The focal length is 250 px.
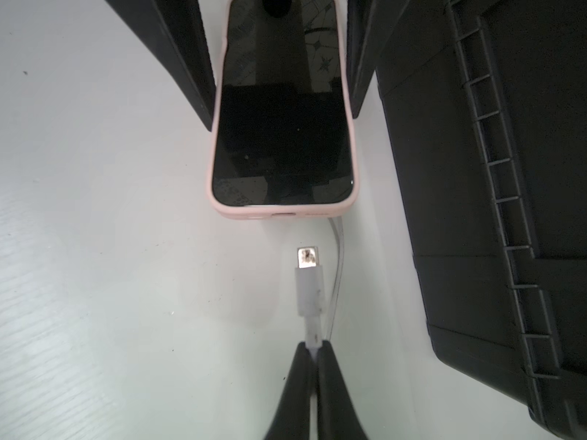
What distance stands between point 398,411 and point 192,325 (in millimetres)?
219

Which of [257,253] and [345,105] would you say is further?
[257,253]

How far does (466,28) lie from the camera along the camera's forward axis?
0.174 m

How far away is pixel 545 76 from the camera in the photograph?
0.476ft

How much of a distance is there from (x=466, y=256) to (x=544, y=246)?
55 mm

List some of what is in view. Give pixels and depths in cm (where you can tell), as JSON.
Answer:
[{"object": "charging cable", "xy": [314, 327]}, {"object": "port", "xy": [284, 215], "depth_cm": 10.8}]

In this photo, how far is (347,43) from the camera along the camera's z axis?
109 mm

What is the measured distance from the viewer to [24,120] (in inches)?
6.13

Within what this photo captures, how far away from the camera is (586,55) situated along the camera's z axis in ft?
0.423

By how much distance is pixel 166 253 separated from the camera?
17.7 centimetres

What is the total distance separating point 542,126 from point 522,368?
163mm

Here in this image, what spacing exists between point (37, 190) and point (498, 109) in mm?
301

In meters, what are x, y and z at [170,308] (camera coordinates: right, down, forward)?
(-0.083, 0.056, 0.174)

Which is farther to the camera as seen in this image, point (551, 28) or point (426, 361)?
point (426, 361)

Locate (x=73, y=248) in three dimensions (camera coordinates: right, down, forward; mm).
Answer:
(-131, 16, 158)

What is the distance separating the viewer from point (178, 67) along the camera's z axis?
106 mm

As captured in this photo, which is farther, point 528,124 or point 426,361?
point 426,361

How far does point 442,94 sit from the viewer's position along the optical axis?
20.2 cm
